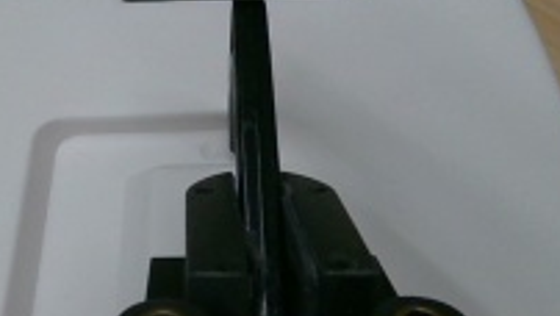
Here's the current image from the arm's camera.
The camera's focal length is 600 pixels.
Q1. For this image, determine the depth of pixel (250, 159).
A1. Approx. 97 millimeters.

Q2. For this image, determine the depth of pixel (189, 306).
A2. Approx. 71 millimeters.

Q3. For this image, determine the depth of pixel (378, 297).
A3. Approx. 75 millimeters.

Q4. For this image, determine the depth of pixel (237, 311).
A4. Approx. 75 millimeters.

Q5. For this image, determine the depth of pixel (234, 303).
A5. Approx. 75 millimeters.

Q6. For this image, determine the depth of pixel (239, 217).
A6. Approx. 90 millimeters.

